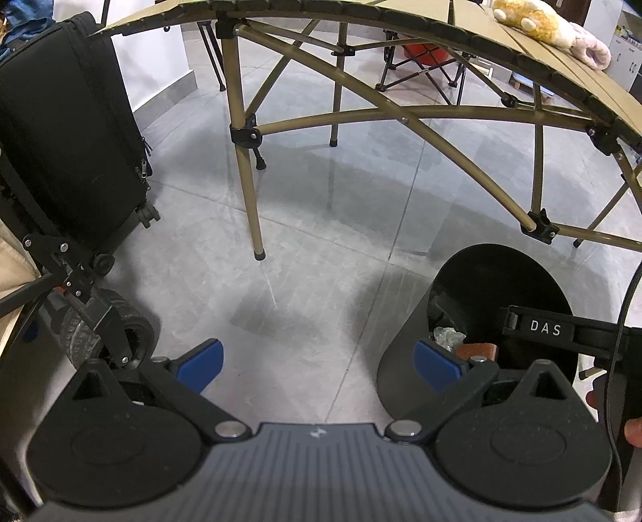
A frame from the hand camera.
please estimate depth for the point at (x=344, y=405)
Report lengths in centimeters. Just the number.
Answer: 47.4
Does the point at (x=223, y=96) appear closer to the camera than the point at (x=241, y=127) in this picture? (Y/N)
Answer: N.
Compare the depth of the point at (x=89, y=138) and the point at (x=434, y=92). Which is farther?
Answer: point at (x=434, y=92)
What depth would a depth sensor at the camera report for the point at (x=354, y=381)? Report lengths in centimeters. Just the number.
Answer: 49.5
Work out how far the point at (x=191, y=35) is from the camera's viewpoint. Report lengths in centimeters. Just the number.
Answer: 159.6
How far off is the point at (x=223, y=96) from the point at (x=241, y=127)? Report lengths in centimeters. Just the number.
Answer: 85.1
Distance from the point at (x=434, y=92) to the point at (x=89, y=138)? Report lengths in centimeters. Just the number.
Answer: 125.8
